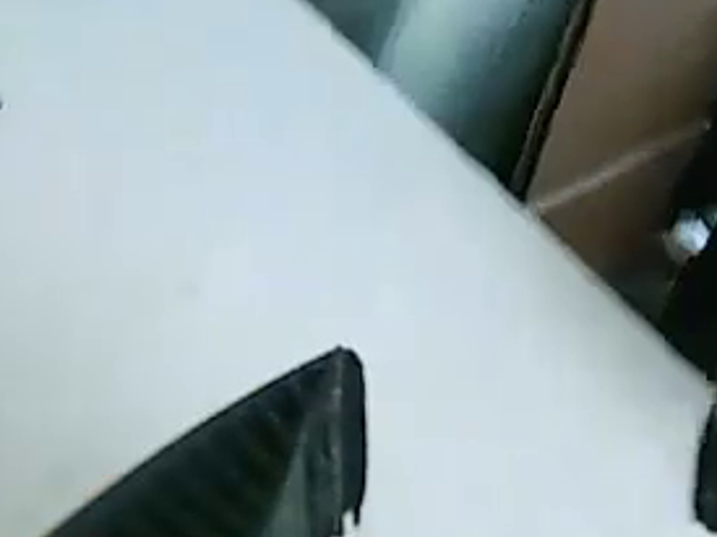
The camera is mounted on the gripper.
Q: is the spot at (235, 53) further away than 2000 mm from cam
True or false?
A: false
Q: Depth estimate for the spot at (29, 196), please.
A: 542 mm
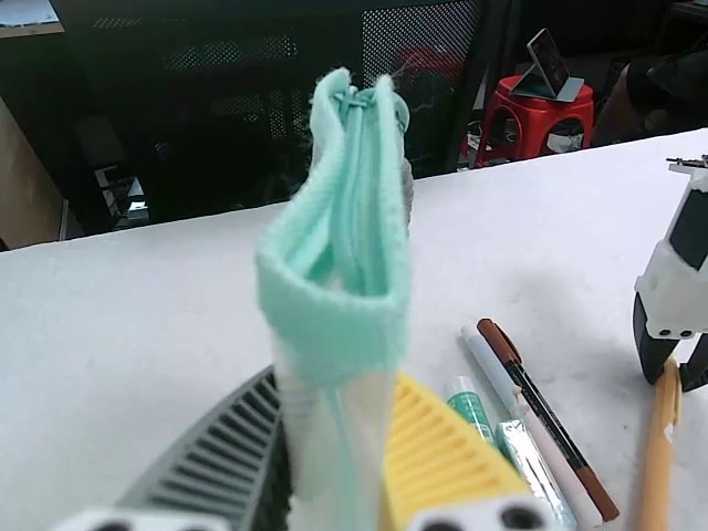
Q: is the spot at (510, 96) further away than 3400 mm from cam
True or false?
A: false
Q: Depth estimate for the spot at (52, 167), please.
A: 1262 mm
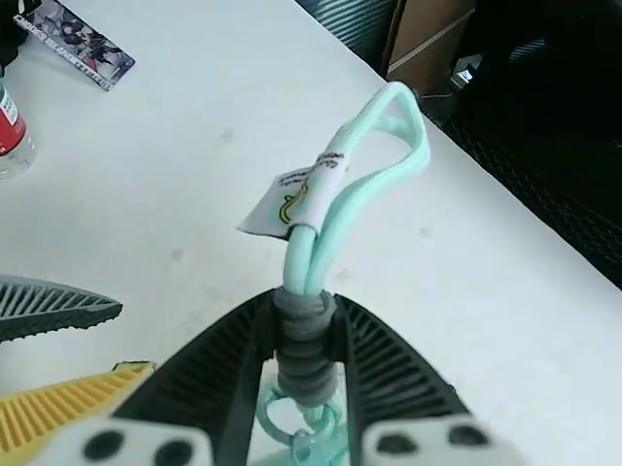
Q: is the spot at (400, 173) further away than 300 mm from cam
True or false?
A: false
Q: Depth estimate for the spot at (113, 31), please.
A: 479 mm
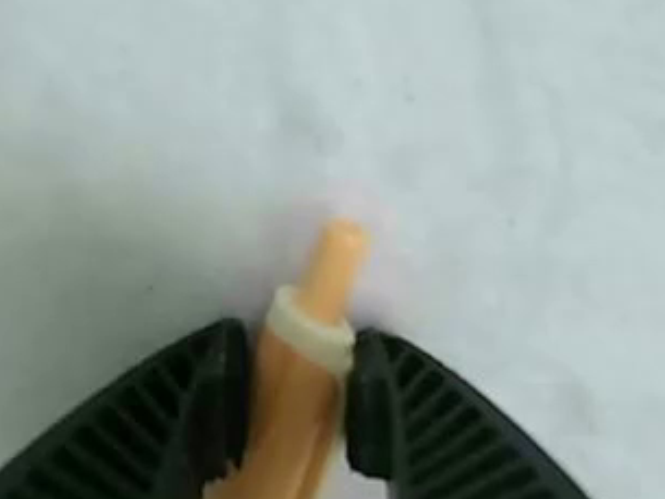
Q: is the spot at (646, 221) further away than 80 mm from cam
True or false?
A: true
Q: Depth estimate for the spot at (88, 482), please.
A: 103 mm
